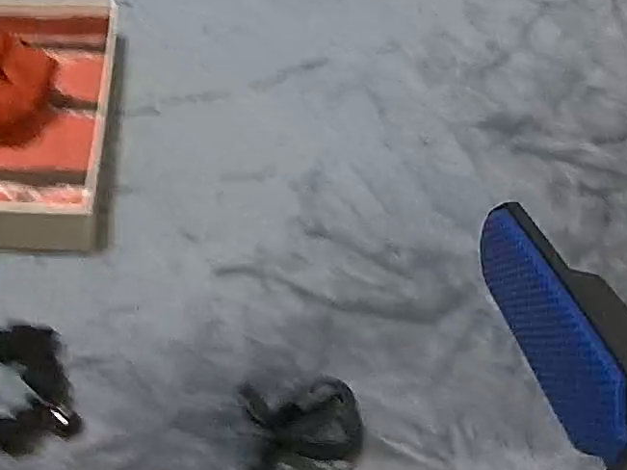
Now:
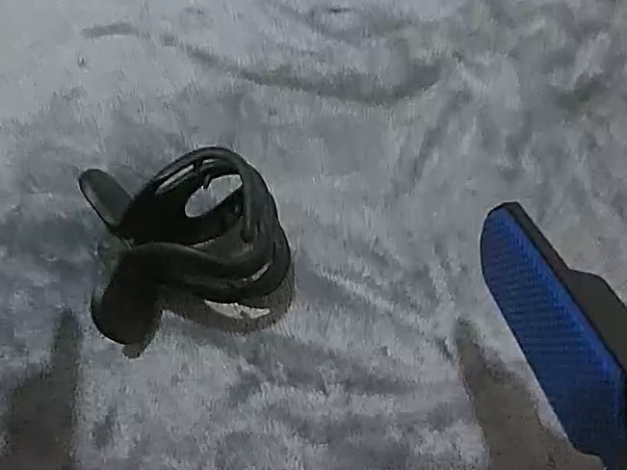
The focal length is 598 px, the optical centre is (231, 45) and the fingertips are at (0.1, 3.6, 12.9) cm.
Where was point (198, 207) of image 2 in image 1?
[309, 404]
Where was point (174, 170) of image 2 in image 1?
[303, 394]
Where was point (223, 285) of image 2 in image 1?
[322, 452]
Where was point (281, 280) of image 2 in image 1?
[357, 446]
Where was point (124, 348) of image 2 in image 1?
out of view
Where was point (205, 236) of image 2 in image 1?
[309, 418]
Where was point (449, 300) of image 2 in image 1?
[463, 453]
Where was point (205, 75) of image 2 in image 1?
[305, 306]
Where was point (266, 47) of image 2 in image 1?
[347, 283]
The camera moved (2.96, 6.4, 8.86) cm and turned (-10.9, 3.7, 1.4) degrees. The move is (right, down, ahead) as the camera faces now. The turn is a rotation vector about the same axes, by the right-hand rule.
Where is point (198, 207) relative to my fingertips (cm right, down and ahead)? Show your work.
In image 1: (309, 404)
Lens distortion: too large to triangulate
Estimated depth: about 17.1 cm
Right of the camera: about -1.0 cm
Down from the camera: about 4.8 cm
Offset = (right, down, depth) - fingertips = (-1.0, 4.8, 17.1) - (0.1, 3.6, 12.9) = (-1.1, 1.2, 4.2) cm
Would the fingertips close on that exact spot? no
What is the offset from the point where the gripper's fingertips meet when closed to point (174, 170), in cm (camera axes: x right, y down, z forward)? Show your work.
In image 1: (303, 394)
Lens distortion: too large to triangulate
Estimated depth: about 13.9 cm
Right of the camera = (x - centre x) * depth / focal length = (174 - 231) * 13.9 / 598 = -1.3 cm
Down from the camera = (y - centre y) * depth / focal length = (170 - 45) * 13.9 / 598 = 2.9 cm
Offset = (right, down, depth) - fingertips = (-1.3, 2.9, 13.9) - (0.1, 3.6, 12.9) = (-1.4, -0.7, 1.0) cm
Would the fingertips close on that exact spot? maybe
